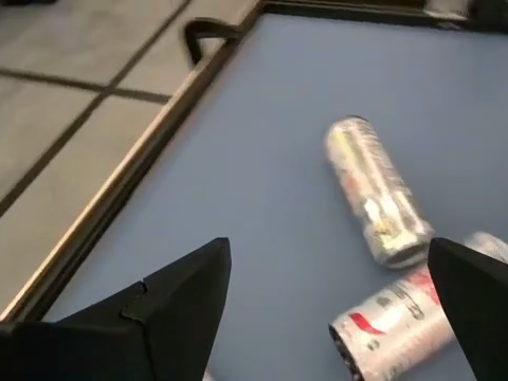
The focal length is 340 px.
The Euclidean distance from the gripper fingertips to the can near (397, 231) is 0.199 m.
